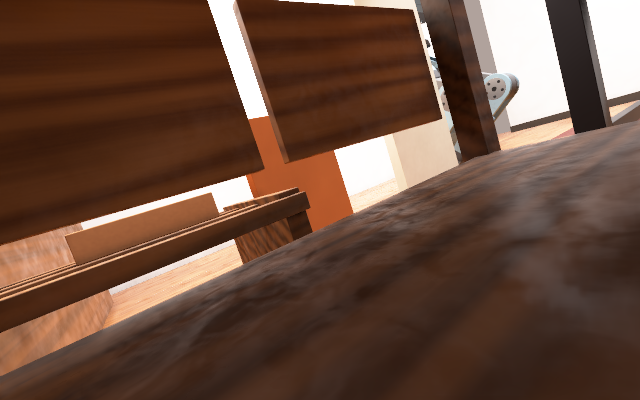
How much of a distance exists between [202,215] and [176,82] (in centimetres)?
24.9

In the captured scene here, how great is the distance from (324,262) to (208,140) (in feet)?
0.749

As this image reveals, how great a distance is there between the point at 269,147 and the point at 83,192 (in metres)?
0.422

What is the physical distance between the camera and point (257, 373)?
0.120 metres

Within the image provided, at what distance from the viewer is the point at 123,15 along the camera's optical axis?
1.045 ft

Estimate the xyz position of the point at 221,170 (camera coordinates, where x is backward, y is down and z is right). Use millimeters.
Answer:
(-361, -38, -127)

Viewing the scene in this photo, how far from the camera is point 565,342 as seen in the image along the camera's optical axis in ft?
0.286

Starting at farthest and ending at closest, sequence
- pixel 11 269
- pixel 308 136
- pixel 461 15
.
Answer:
pixel 11 269 > pixel 461 15 > pixel 308 136

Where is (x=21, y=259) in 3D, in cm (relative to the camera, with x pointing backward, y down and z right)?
(-69.3, 14.7, -73.8)

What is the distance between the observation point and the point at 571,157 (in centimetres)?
32.1

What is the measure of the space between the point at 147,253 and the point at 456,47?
0.643 meters

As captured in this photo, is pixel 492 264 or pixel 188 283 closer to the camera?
pixel 492 264

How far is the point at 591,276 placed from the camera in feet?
0.371

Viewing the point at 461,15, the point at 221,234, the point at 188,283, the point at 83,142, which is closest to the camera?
the point at 83,142

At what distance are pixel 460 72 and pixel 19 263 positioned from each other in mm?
1094

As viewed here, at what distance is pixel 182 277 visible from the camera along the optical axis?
159.2cm

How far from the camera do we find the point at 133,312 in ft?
3.995

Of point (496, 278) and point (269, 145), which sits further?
point (269, 145)

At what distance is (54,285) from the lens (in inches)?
11.64

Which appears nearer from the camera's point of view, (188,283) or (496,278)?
(496,278)

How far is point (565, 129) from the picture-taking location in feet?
8.439

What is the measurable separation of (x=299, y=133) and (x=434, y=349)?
36.7 centimetres

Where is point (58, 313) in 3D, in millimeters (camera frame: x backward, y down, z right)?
(-782, 317, -730)
